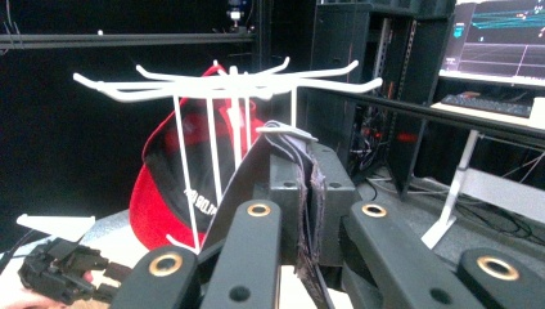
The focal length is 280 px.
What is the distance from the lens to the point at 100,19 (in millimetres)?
1054

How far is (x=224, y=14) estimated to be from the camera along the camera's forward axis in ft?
4.500

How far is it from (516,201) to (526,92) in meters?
0.511

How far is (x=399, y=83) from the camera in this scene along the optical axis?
183.8cm

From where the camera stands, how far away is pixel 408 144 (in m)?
1.617

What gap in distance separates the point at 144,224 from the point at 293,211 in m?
0.388

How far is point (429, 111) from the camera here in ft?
3.168

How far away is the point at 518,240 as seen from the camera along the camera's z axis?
1506mm

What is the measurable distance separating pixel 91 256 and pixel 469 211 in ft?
6.565

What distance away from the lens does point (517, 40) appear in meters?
1.136

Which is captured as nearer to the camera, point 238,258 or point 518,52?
point 238,258

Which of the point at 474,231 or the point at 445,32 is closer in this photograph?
the point at 445,32

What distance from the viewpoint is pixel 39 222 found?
37.8cm

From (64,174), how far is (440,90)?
182.4 cm

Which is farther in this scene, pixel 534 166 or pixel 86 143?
pixel 534 166

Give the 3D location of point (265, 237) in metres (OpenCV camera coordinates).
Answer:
(-0.001, 0.018, 0.061)

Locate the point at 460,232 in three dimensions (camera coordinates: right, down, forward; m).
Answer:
(1.060, 0.439, 1.558)
